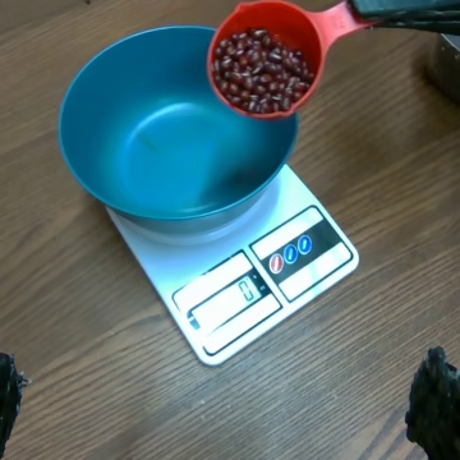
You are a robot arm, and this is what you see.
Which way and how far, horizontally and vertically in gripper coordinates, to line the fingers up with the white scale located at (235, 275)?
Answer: It's 0.5 in to the right and 4.1 in down in the gripper's frame.
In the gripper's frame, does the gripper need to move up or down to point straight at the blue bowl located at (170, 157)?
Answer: In the gripper frame, pointing straight at the blue bowl located at (170, 157) requires the gripper to move down.
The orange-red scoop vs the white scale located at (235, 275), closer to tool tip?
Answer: Go with the orange-red scoop.
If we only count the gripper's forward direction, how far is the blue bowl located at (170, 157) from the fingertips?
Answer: 10.6 in or so.
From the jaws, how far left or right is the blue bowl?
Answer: About 1.7 in to the left, I think.
